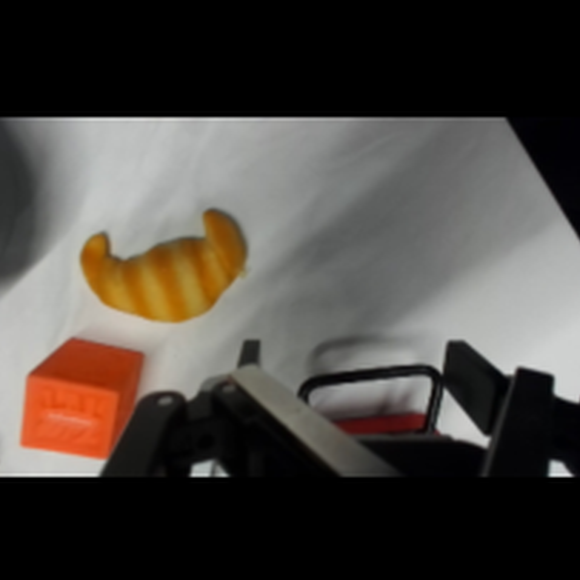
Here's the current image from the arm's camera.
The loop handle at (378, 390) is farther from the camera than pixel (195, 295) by 0.064 m.
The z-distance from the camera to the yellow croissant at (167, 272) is 0.220 m.
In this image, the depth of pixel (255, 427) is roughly 0.093 m.
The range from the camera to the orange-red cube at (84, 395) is 0.212 m.
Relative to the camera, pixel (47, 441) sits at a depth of 0.214 m.
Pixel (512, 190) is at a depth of 0.250 m.
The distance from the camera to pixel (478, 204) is 0.251 m.
